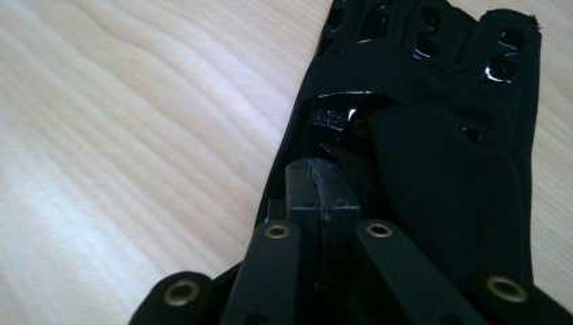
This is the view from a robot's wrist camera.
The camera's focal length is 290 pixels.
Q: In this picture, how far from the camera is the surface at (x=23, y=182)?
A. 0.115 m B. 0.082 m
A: A.
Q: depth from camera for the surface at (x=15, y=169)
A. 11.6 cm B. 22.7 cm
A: A.
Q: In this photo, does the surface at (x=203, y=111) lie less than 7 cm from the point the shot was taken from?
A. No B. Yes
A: A.
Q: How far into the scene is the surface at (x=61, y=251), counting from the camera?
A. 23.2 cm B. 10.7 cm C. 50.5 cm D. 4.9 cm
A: B.
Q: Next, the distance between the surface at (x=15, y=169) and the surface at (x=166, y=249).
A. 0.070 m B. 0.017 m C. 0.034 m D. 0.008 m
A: A.
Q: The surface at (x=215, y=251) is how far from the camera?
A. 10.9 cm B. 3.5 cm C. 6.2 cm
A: A.
